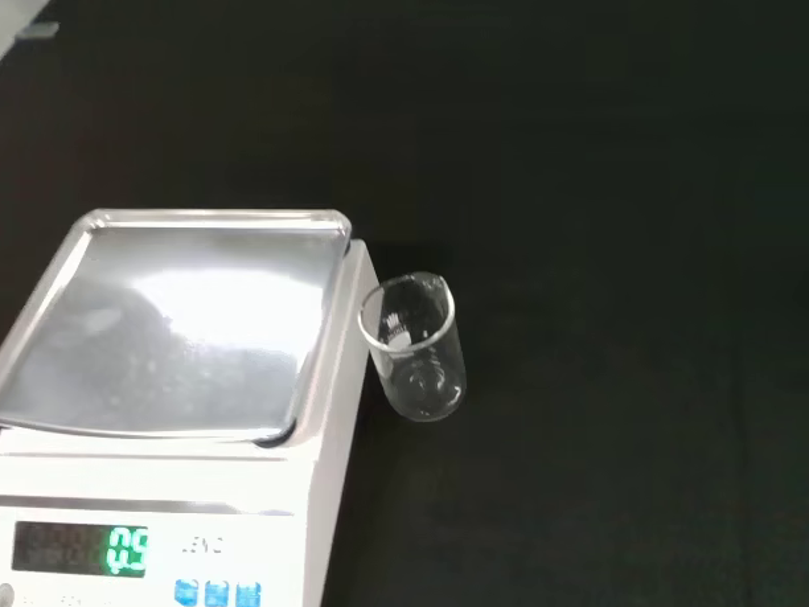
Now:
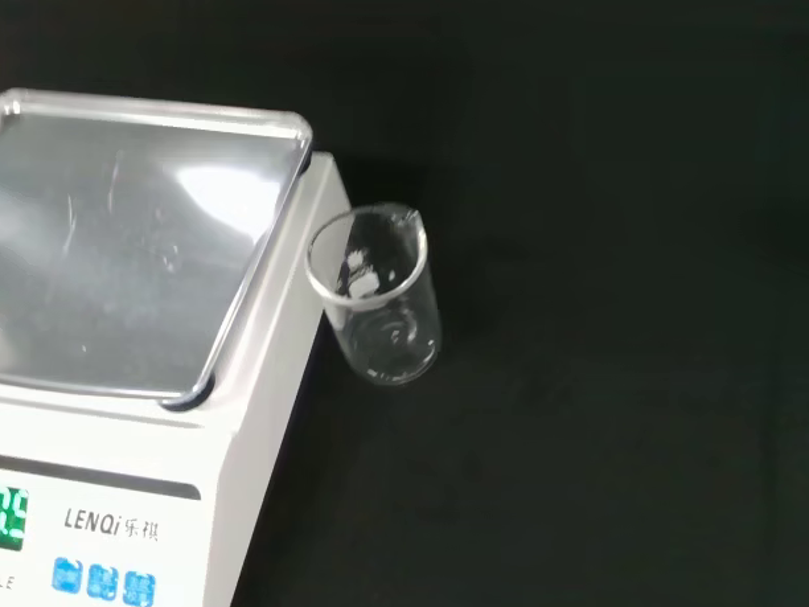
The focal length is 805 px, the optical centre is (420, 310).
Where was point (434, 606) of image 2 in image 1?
[486, 594]
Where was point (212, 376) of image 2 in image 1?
[295, 416]
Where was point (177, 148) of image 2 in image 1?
[240, 245]
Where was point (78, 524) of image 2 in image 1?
[193, 548]
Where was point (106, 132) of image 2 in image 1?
[179, 237]
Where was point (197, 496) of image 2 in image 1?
[290, 514]
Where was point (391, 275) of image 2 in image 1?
[424, 333]
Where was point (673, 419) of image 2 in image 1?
[662, 430]
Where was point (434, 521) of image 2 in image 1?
[478, 528]
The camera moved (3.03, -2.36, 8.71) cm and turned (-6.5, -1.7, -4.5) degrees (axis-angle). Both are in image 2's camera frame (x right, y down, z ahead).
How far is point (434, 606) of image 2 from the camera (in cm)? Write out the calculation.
Same point in image 1: (486, 594)
Lens distortion: small
With the camera's turn undone = (486, 594) rotated by (6.5, 1.7, 4.5) degrees = (489, 501)
Disparity in y = 501 − 606 = -105 px
Pixels from centre = 501 − 310 = 191 px
Depth = (focal length × move down − pixels from centre × move ahead) ÷ disparity = (805 × (-2.36) − 191 × 8.71) ÷ (-105) = (-1899.8 − 1663.61) ÷ (-105) = -3563.41 ÷ (-105) = 33.9 cm
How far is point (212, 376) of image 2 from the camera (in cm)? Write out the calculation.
Same point in image 1: (295, 416)
Lens distortion: small
With the camera's turn undone = (295, 416) rotated by (6.5, 1.7, 4.5) degrees = (316, 315)
Disparity in x = 316 − 212 = 104 px
Pixels from centre = 316 − 420 = -104 px
Depth = (focal length × move right − pixels from centre × move ahead) ÷ disparity = (805 × 3.03 − (-104) × 8.71) ÷ 104 = (2439.15 − (-905.84)) ÷ 104 = 3344.99 ÷ 104 = 32.2 cm
